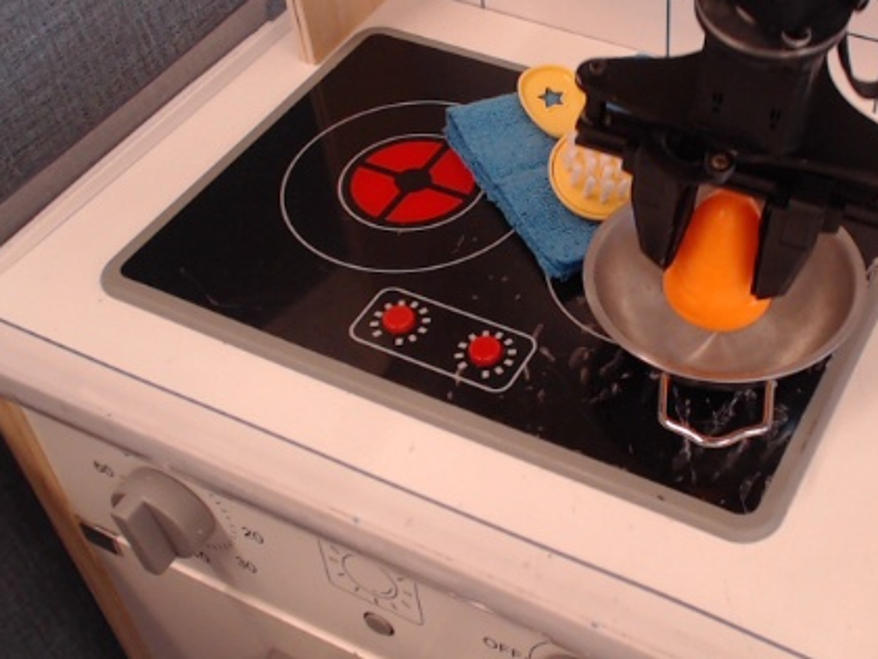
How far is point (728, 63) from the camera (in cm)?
32.9
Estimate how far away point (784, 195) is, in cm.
36.5
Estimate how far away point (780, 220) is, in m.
0.366
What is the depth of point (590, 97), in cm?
37.0
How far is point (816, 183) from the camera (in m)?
0.362
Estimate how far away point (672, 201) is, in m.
0.376
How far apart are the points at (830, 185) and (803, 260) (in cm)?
2.7
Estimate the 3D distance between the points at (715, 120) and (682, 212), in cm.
6.2
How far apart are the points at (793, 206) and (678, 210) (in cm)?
4.3
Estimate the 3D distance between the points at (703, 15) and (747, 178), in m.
0.068
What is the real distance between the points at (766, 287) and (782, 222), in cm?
3.5
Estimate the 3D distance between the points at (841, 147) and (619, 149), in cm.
6.7
